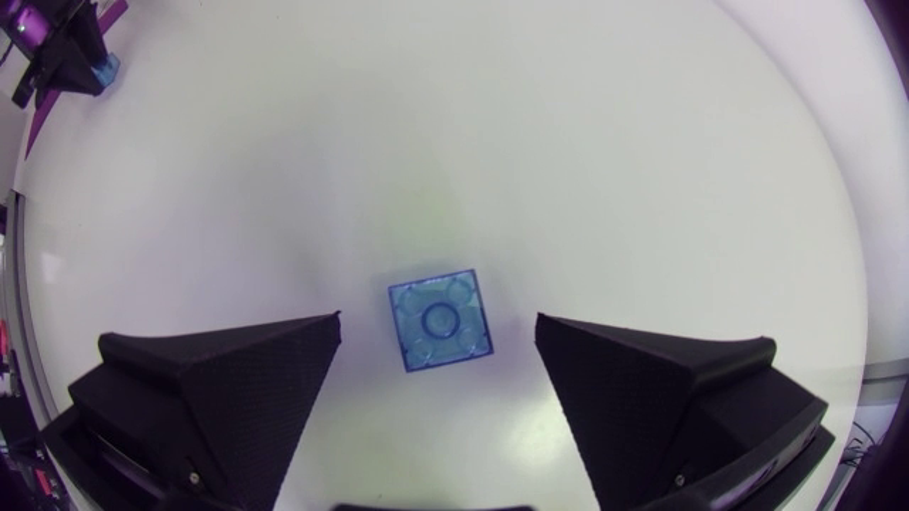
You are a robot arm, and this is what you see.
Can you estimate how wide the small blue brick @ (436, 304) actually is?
1.2 in
